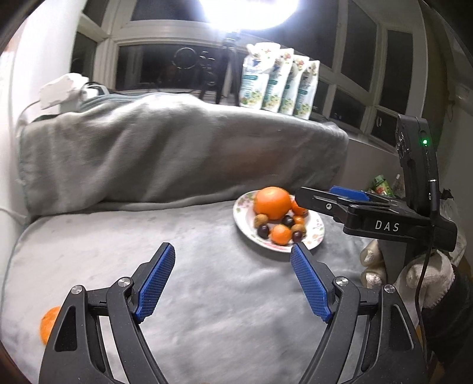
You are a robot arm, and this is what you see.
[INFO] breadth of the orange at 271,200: 7.2 centimetres
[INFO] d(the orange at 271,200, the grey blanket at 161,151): 21.8 centimetres
